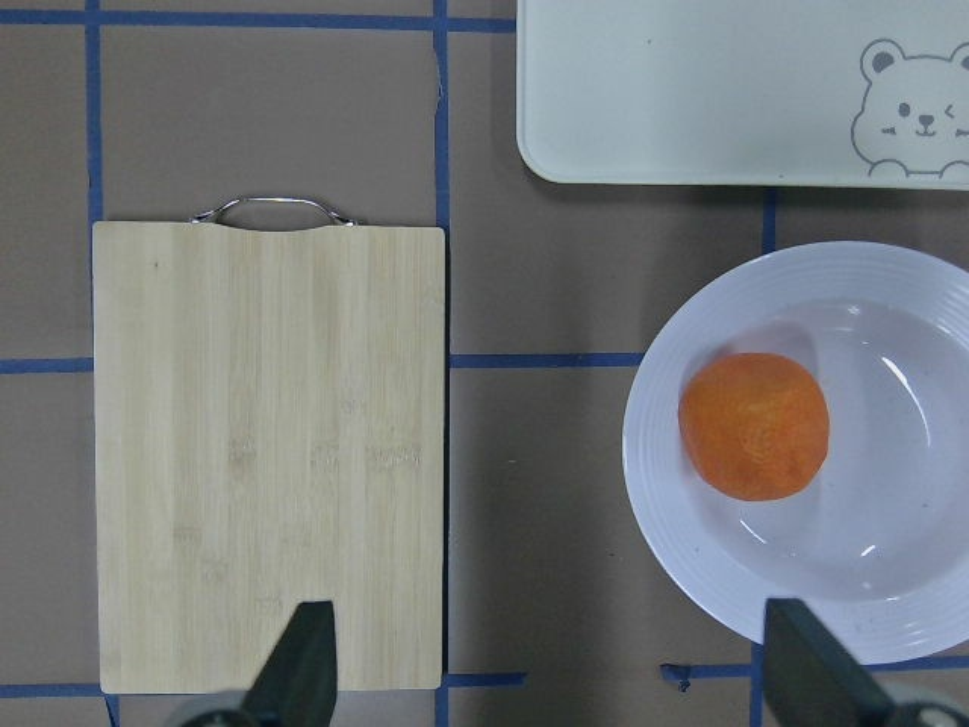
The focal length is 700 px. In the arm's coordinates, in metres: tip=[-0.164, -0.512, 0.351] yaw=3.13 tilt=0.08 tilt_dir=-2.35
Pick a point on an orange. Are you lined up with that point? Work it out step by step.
Orange: at (754, 424)
Spot straight below the gripper: (479, 420)
Gap right in the picture ≈ 0.173 m
Gap up in the picture ≈ 0.005 m
Picture right, in the arm's axes = (cos(yaw), sin(yaw)) = (cos(3.13), sin(3.13)) = (-1.000, 0.012)
Picture up, in the arm's axes = (-sin(yaw), cos(yaw)) = (-0.012, -1.000)
Move = gap right × picture right + gap up × picture up = 0.173 × (-1.000, 0.012) + 0.005 × (-0.012, -1.000) = (-0.173, -0.003) m
New position = tip + move = (-0.164, -0.512) + (-0.173, -0.003) = (-0.337, -0.515) m
Length of the move = √((-0.173)² + (-0.003)²) = 0.173 m
Lined up (within 0.02 m)? 0.173 ≥ 0.02, so no
